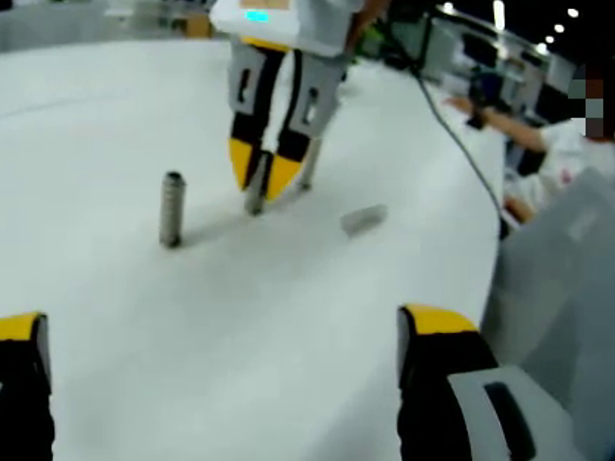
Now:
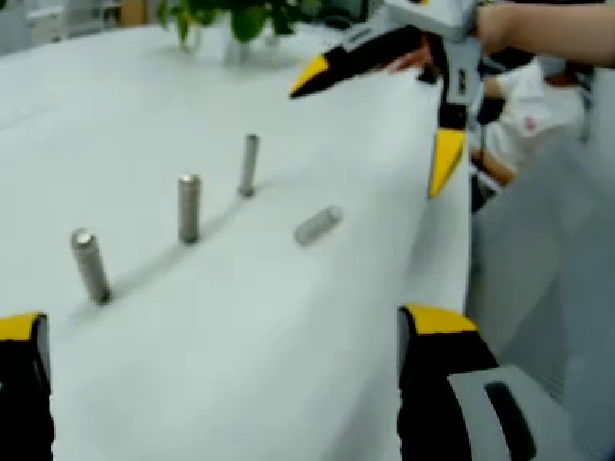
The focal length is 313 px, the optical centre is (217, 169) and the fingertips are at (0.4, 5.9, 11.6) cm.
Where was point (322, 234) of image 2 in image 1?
[367, 228]
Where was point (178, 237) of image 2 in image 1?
[242, 210]
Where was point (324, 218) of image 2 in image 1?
[371, 215]
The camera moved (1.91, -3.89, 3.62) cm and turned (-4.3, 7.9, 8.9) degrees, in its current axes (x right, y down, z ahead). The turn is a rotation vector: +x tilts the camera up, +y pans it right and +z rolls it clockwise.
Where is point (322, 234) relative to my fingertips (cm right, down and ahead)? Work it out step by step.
Match in image 1: (367, 228)
Lens distortion: large, but it mostly cancels out here
Corrected for the turn = (367, 228) rotated by (4.3, -7.9, -8.9) degrees = (321, 182)
Shift in y = 182 - 234 = -52 px
Pixels from centre = 182 - 169 = 13 px
Depth = (focal length * move down - pixels from centre * move ahead) / shift = (313 * (-3.89) - 13 * 3.62) / (-52) = (-1217.57 - 47.06) / (-52) = -1264.63 / (-52) = 24.3 cm
Right of the camera ~ 8.6 cm
Down from the camera ~ 5.4 cm
From the fingertips = (right, down, depth) - fingertips = (8.6, 5.4, 24.3) - (0.4, 5.9, 11.6) = (8.2, -0.5, 12.7) cm
If I closed now, would that point be between the fingertips? no
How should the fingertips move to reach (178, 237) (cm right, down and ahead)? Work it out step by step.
Match in image 1: (242, 210)
Lens distortion: small
Corrected for the turn = (242, 210) rotated by (4.3, -7.9, -8.9) degrees = (203, 185)
Shift in y = 185 - 237 = -52 px
Pixels from centre = 185 - 169 = 16 px
Depth = (focal length * move down - pixels from centre * move ahead) / shift = (313 * (-3.89) - 16 * 3.62) / (-52) = (-1217.57 - 57.92) / (-52) = -1275.49 / (-52) = 24.5 cm
Right of the camera ~ -3.1 cm
Down from the camera ~ 5.5 cm
From the fingertips = (right, down, depth) - fingertips = (-3.1, 5.5, 24.5) - (0.4, 5.9, 11.6) = (-3.5, -0.4, 12.9) cm
If I closed now, would that point be between the fingertips? no
